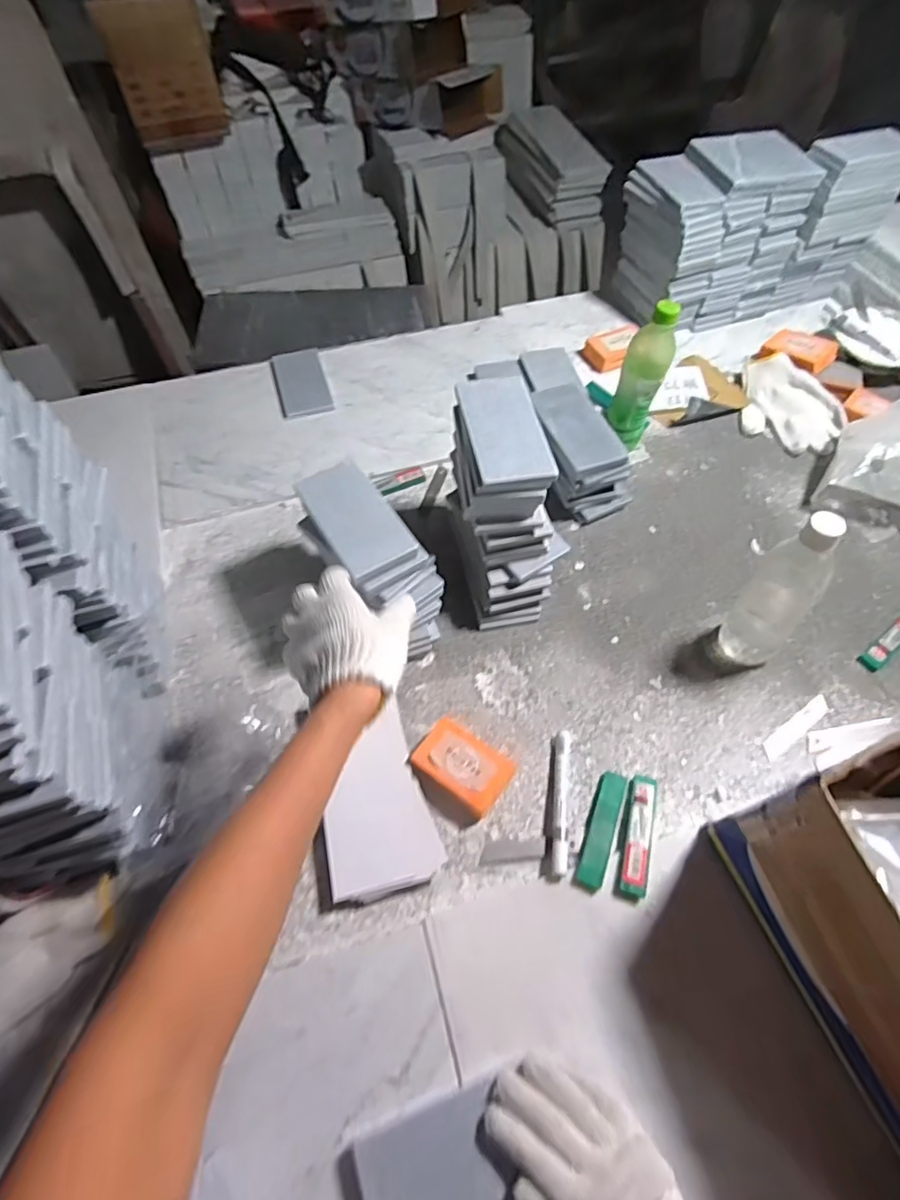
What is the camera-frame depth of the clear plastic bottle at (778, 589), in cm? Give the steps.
Edge pixels: (836, 513), (732, 668)
True span parallel to the image plane: about 20.2 cm
Span in pixels = sqrt((836 - 732)^2 + (668 - 513)^2) = 187 px
Focal length: about 570 px
Depth = focal length * true span / span in pixels = 570 * 20.2 / 187 = 61.6 cm
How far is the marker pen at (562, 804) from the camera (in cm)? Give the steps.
Edge pixels: (562, 730), (558, 879)
True span parallel to the image plane: about 15.3 cm
Span in pixels = sqrt((562 - 558)^2 + (879 - 730)^2) = 149 px
Depth = focal length * true span / span in pixels = 570 * 15.3 / 149 = 58.5 cm
